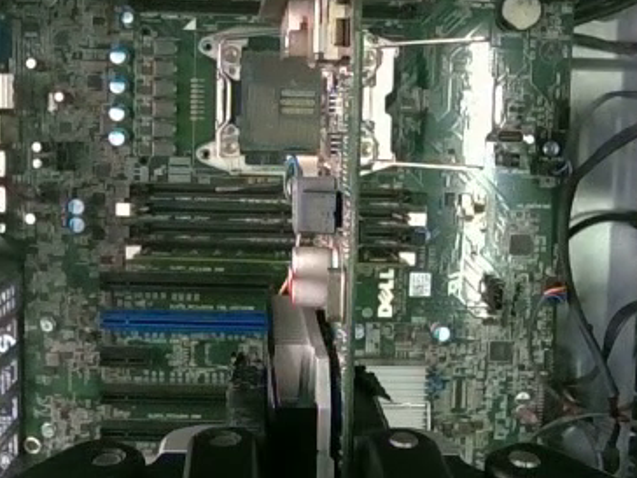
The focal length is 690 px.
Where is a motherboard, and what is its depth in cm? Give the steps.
Pixel: (163, 126)
Endpoints: (4, 185), (555, 191)
Apparent size = sqrt((555 - 4)^2 + (191 - 185)^2) = 551 px
Physical size ≈ 28.8 cm
Depth = focal length * physical size / apparent size = 690 * 28.8 / 551 = 36.1 cm
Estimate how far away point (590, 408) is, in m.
0.37
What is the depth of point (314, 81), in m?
0.35
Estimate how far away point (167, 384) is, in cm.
36.9
